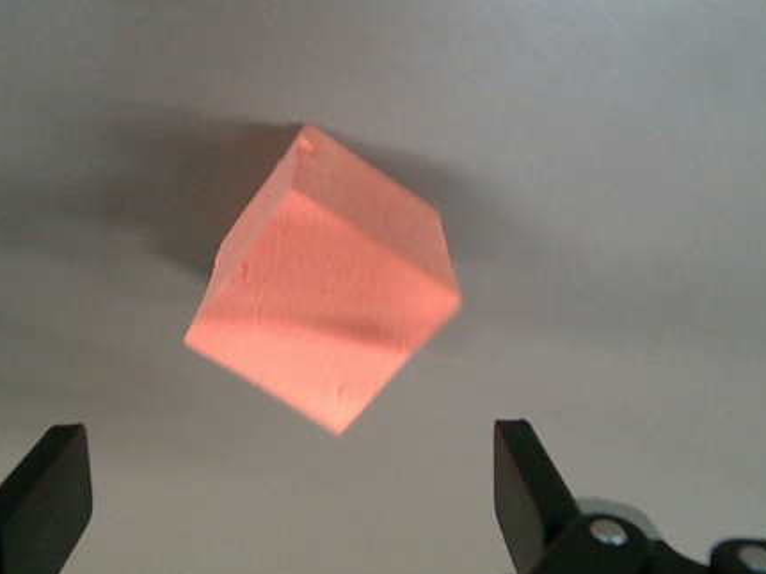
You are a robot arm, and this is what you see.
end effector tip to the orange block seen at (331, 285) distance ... 4.2 cm
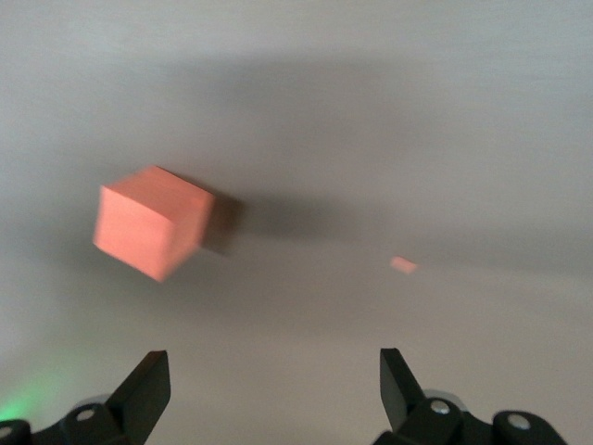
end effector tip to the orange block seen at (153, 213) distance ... 14.4 cm
